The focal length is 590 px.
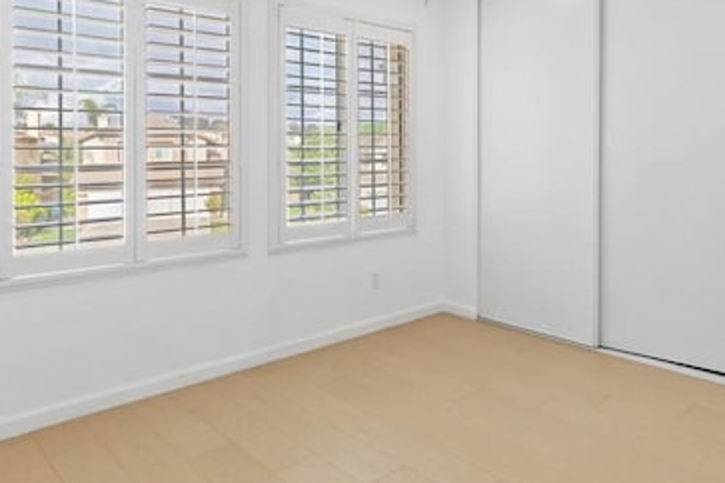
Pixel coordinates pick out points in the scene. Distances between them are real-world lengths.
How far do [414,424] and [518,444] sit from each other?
489 mm

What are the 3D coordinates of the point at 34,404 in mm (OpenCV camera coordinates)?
(-1463, 714, 2919)

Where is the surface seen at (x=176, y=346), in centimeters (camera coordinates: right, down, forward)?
(-97, 54, 333)

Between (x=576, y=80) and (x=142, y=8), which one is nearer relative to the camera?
(x=142, y=8)

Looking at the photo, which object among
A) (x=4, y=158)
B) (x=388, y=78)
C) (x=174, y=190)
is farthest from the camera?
(x=388, y=78)

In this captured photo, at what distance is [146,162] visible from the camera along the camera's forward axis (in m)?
3.08

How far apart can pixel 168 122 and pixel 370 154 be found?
142cm

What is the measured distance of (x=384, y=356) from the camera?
377 cm

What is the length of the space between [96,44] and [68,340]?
1399 mm

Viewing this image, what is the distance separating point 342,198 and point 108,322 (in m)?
1.55

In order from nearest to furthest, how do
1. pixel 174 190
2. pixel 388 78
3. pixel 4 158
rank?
1. pixel 4 158
2. pixel 174 190
3. pixel 388 78

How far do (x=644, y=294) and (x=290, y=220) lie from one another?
2203 millimetres

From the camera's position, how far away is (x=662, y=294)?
11.3ft

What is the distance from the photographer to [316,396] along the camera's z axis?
3.21m

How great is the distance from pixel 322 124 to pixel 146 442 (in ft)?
6.53

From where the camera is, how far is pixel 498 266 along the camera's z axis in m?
4.33

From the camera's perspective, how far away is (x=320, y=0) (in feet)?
12.0

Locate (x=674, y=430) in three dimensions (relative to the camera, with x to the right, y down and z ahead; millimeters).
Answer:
(1430, 854, 2716)

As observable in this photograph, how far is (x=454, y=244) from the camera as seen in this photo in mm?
4594

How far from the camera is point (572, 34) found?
3.65 m

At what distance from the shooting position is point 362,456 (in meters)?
2.60

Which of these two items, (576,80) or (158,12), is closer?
(158,12)
